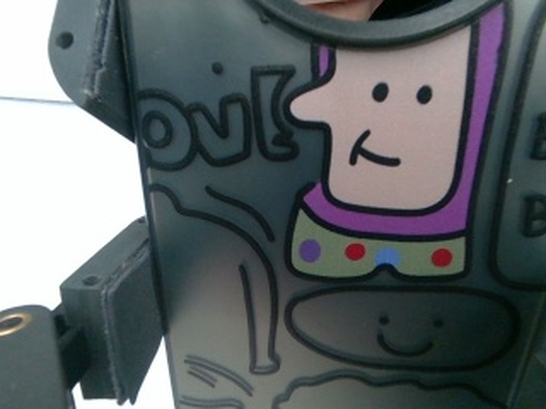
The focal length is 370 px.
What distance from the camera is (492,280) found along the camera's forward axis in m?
0.061

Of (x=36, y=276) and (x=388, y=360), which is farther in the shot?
(x=36, y=276)

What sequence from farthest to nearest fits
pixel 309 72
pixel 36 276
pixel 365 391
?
pixel 36 276 > pixel 365 391 > pixel 309 72

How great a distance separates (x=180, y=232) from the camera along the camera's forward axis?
67 millimetres

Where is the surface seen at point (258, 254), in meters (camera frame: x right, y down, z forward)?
(-0.002, 0.009, 0.066)

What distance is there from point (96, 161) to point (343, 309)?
201 millimetres

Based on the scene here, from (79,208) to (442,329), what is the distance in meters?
0.196

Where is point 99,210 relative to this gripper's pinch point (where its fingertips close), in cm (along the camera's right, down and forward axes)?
(-11.0, -0.4, 9.4)

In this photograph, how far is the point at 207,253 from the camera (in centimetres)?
6.7

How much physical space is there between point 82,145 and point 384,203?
220mm

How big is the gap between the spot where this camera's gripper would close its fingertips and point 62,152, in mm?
185

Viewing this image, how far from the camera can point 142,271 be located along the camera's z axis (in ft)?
0.233

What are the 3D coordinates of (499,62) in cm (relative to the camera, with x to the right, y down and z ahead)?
(3.2, -2.0, 5.0)

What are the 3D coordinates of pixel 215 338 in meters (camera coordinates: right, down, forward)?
(-0.011, 0.027, 0.076)

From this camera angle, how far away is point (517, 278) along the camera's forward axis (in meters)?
0.060

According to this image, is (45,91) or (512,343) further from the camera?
(45,91)

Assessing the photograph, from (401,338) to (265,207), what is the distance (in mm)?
36

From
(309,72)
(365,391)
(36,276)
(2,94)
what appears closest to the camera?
(309,72)

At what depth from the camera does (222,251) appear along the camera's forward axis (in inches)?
2.62

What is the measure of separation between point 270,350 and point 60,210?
0.175 m

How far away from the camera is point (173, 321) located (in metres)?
0.076

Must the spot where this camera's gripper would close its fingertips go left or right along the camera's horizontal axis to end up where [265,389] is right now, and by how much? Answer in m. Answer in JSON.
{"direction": "left", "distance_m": 0.018}

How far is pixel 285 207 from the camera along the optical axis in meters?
0.061

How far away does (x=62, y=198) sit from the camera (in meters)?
0.209

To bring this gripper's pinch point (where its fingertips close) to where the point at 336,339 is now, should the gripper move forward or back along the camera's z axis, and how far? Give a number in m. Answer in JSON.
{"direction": "back", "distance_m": 0.042}

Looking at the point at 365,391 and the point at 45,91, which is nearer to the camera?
the point at 365,391
